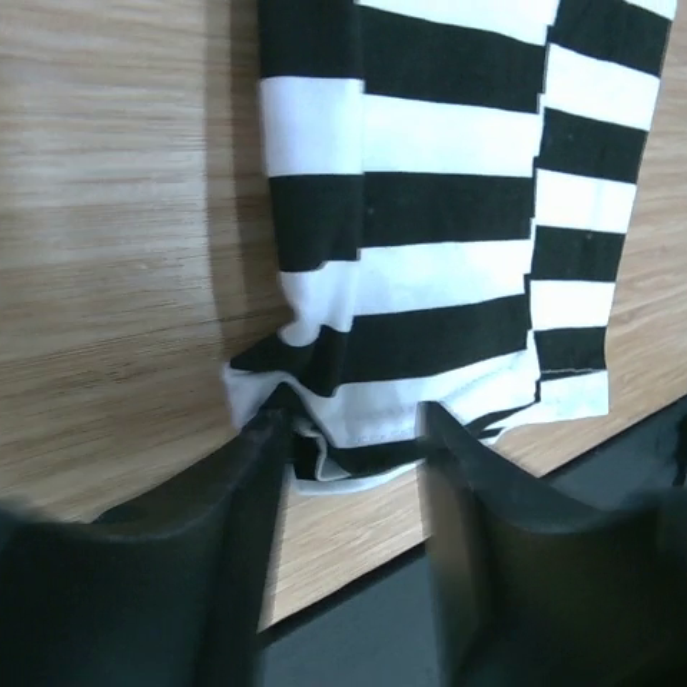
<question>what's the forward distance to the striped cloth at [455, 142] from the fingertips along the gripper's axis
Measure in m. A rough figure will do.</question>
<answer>0.05 metres</answer>
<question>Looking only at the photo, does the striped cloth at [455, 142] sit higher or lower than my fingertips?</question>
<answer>higher</answer>
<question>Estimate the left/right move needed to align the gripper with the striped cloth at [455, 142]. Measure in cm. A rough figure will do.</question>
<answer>3 centimetres right</answer>
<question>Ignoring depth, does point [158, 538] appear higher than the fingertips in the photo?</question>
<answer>no</answer>
